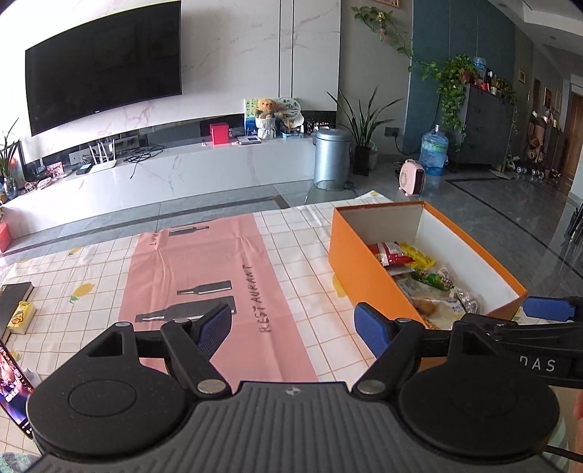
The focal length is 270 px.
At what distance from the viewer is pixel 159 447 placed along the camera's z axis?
40 millimetres

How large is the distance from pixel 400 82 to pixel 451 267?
93.60 inches

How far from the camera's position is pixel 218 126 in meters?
1.75

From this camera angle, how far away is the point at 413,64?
2011 millimetres

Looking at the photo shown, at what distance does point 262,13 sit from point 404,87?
147.6 cm

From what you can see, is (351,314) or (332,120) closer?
(351,314)

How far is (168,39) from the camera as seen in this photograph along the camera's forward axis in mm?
1247

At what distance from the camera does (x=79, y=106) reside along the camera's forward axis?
1242mm

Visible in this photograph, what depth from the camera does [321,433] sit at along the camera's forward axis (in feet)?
0.15

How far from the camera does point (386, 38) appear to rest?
182.0cm

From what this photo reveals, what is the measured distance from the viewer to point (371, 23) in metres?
1.72

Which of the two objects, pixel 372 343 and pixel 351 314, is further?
pixel 351 314

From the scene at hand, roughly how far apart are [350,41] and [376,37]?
27.9 cm

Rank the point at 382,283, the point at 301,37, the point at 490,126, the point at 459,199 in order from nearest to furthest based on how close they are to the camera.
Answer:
the point at 382,283
the point at 301,37
the point at 459,199
the point at 490,126

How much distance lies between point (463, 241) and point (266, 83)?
6.096 ft

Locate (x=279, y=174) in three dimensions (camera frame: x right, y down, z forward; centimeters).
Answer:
(-10.5, -50.9, 193.4)

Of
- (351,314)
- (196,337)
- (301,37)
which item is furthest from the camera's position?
(301,37)

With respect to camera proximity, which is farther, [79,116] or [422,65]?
[422,65]

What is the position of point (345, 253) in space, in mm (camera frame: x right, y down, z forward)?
(86, 14, 455)

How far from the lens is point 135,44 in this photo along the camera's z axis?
3.870 feet

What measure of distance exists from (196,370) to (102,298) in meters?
0.50

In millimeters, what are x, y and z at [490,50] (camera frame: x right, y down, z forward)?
(2476, -2455, 2080)

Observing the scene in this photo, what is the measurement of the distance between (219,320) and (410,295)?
0.35 meters
